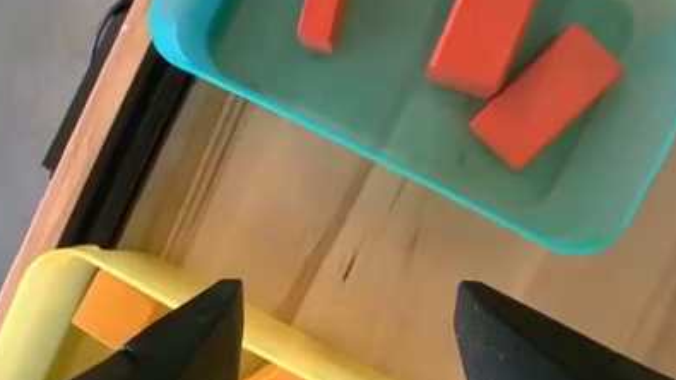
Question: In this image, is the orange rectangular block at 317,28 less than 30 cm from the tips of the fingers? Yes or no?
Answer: yes

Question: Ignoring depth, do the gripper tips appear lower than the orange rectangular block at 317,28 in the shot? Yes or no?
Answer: yes

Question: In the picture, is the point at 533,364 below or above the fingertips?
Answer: below

